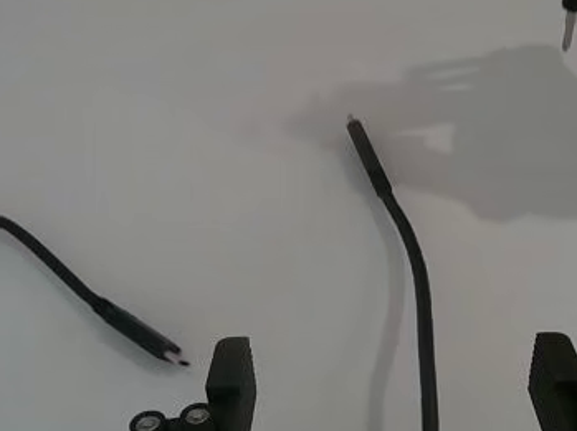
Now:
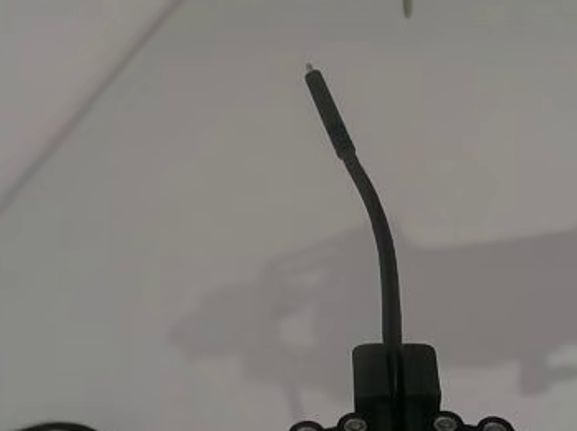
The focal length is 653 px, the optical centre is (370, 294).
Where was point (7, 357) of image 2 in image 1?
out of view
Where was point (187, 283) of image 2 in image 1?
[139, 87]
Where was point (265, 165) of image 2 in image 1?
out of view
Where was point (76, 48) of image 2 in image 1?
out of view
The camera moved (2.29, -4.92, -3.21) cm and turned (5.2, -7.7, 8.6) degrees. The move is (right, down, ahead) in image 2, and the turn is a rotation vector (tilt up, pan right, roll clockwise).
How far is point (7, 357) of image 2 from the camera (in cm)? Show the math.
Match in image 1: out of view, so can't triangulate
Depth: about 34.6 cm
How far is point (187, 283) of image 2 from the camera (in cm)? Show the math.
Match in image 1: (139, 87)
Lens distortion: small
Corrected for the turn = (139, 87) rotated by (-5.2, 7.7, -8.6) degrees = (215, 185)
Shift in y = 185 - 283 = -98 px
Pixels from centre = 185 - 294 = -109 px
Depth = (focal length * move down - pixels from centre * move ahead) / shift = (653 * (-4.92) - (-109) * (-3.21)) / (-98) = (-3212.76 - 349.89) / (-98) = -3562.65 / (-98) = 36.4 cm
